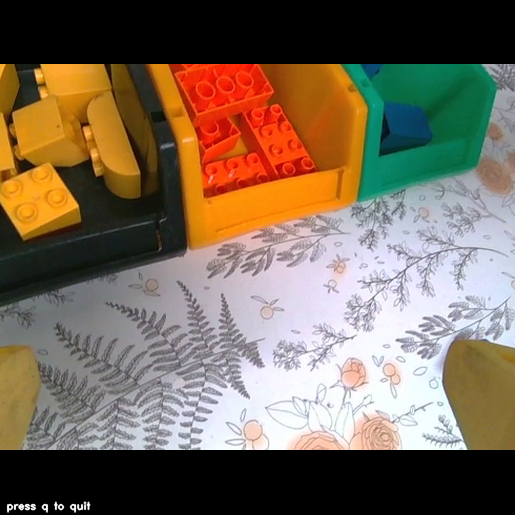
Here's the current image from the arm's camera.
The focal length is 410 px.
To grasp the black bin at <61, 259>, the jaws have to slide left.
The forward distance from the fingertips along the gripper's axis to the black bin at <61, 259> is 10.3 centimetres.
